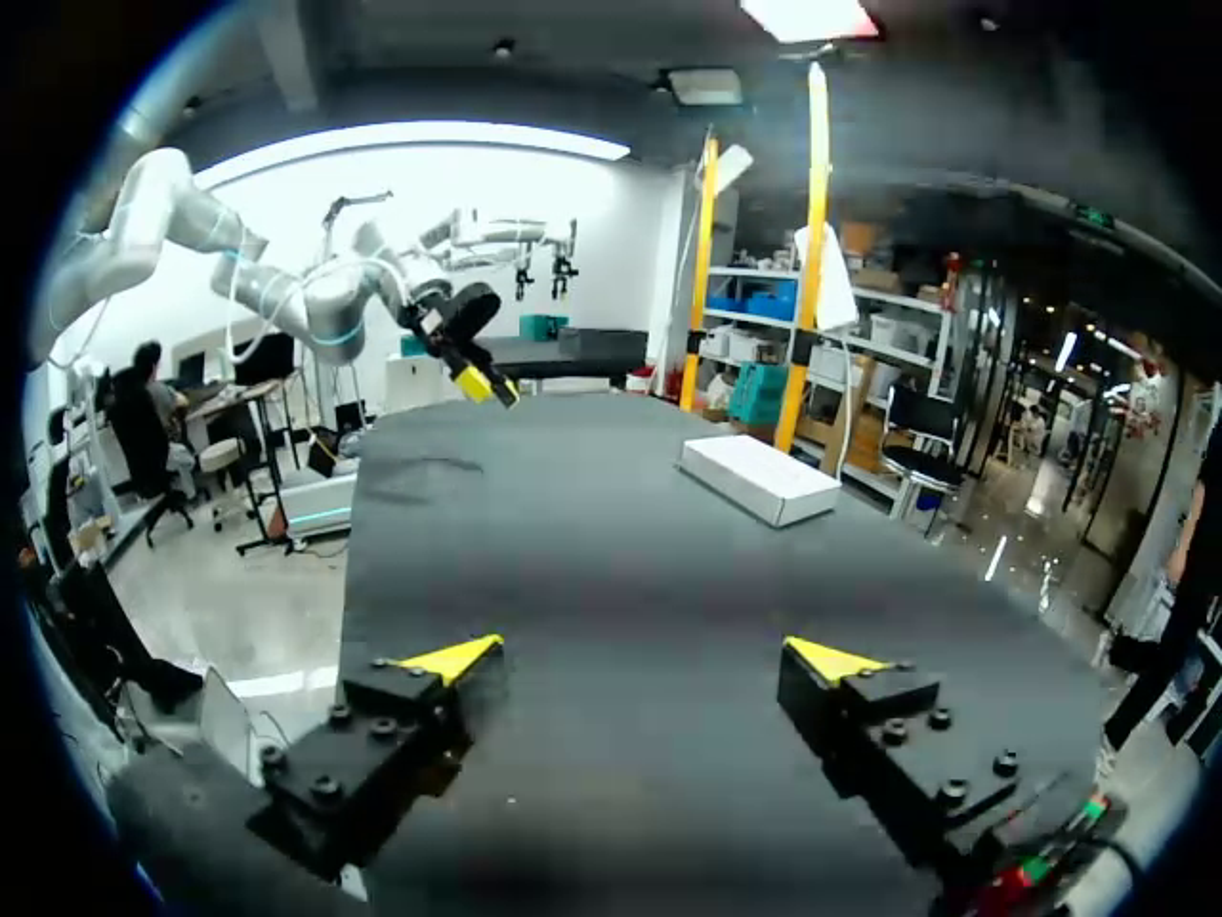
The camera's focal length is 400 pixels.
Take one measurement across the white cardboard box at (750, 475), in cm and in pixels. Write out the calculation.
Physical size: about 21.8 cm
Edges: (686, 443), (821, 511)
Size in the image = sqrt((821 - 686)^2 + (511 - 443)^2) = 151 px
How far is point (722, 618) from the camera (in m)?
0.328
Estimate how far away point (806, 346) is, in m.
0.759
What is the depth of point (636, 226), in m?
3.202
